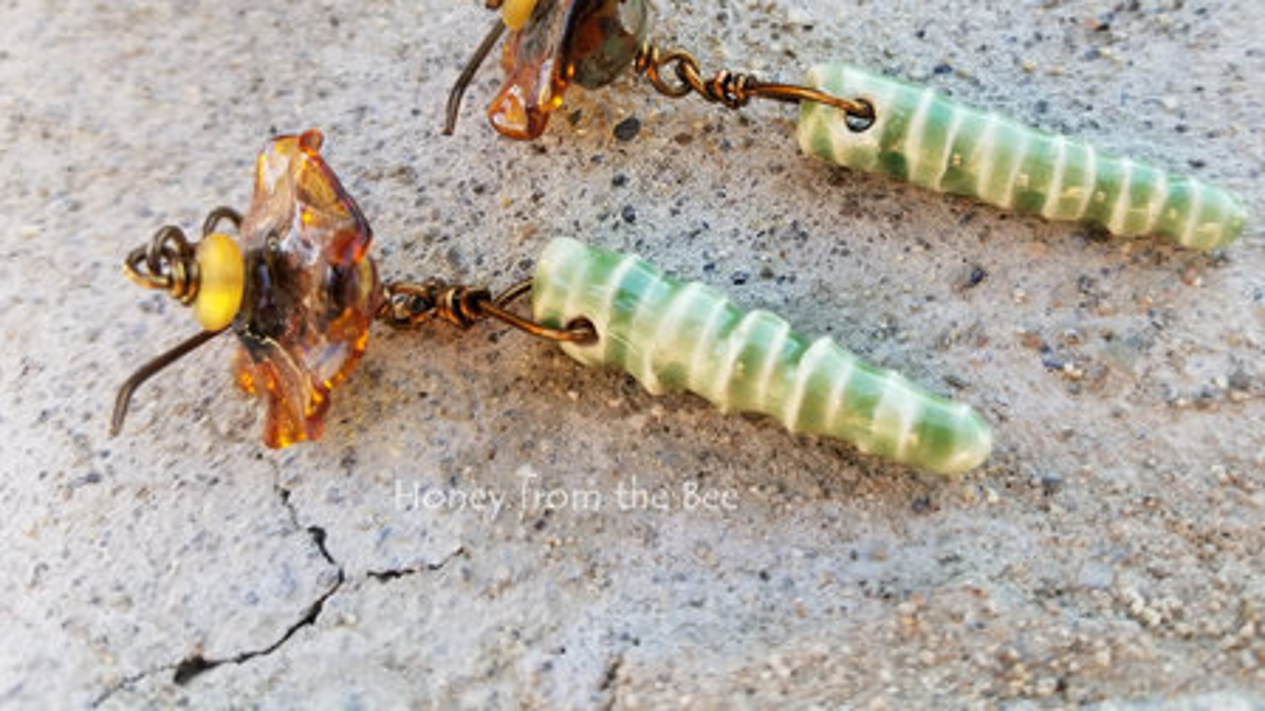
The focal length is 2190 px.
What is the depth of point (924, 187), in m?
0.150
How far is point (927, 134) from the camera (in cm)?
14.7
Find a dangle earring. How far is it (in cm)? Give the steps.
Location: (571, 292)
Edges: (131, 258), (986, 427)
Size in pixels = sqrt((986 - 131)^2 + (427 - 258)^2) = 872 px
Physical size ≈ 5.4 cm
Distance = focal length * physical size / size in pixels = 2190 * 5.4 / 872 = 13.6 cm
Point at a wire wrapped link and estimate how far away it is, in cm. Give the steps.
Location: (732, 86)
Edges: (633, 66), (873, 114)
Size in pixels = sqrt((873 - 633)^2 + (114 - 66)^2) = 245 px
Physical size ≈ 1.7 cm
Distance = focal length * physical size / size in pixels = 2190 * 1.7 / 245 = 15.2 cm
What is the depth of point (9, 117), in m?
0.157
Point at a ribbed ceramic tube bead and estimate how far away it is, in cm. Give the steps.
Location: (744, 356)
Edges: (535, 272), (986, 452)
Size in pixels = sqrt((986 - 535)^2 + (452 - 272)^2) = 486 px
Physical size ≈ 3.0 cm
Distance = focal length * physical size / size in pixels = 2190 * 3.0 / 486 = 13.5 cm
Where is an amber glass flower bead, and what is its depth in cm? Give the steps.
Location: (303, 289)
Edges: (297, 441), (306, 131)
Size in pixels = sqrt((306 - 297)^2 + (441 - 131)^2) = 310 px
Physical size ≈ 1.9 cm
Distance = focal length * physical size / size in pixels = 2190 * 1.9 / 310 = 13.4 cm
